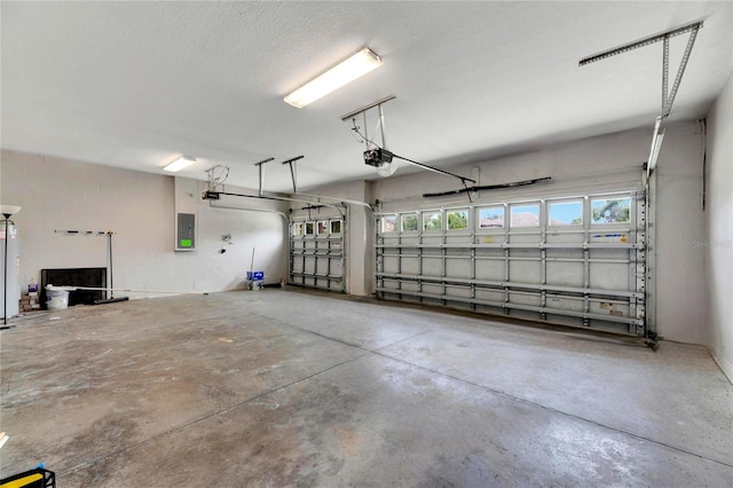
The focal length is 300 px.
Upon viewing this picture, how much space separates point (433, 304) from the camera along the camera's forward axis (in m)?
6.66

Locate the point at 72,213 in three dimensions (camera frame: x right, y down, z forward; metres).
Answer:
(-5.90, -0.61, 6.08)

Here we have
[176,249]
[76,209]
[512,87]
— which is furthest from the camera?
[176,249]

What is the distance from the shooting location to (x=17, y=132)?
4418mm

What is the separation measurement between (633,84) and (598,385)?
2.92 metres

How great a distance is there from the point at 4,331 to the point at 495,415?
20.8 ft

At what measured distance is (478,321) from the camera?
515 cm

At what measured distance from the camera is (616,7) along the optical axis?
2039 millimetres

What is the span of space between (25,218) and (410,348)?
729 centimetres

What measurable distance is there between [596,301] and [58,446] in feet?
20.0

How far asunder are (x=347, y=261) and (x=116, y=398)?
19.6 feet

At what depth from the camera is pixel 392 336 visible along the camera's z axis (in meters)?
4.22

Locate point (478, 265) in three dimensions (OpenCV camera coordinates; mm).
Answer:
(2186, 415, 5934)

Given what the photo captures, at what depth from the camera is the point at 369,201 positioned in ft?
25.4

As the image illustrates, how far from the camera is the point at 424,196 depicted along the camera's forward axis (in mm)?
6691

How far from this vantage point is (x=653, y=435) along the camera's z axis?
6.51 ft

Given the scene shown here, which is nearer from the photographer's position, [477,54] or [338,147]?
[477,54]

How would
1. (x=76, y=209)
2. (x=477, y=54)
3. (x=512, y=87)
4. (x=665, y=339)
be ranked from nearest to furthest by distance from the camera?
1. (x=477, y=54)
2. (x=512, y=87)
3. (x=665, y=339)
4. (x=76, y=209)

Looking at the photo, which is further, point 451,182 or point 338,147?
point 451,182

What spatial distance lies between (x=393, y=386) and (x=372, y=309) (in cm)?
342

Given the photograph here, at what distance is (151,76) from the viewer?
2.90 meters

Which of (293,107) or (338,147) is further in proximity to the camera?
(338,147)

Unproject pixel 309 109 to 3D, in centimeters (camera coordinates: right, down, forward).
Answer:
(-67, -159, 359)
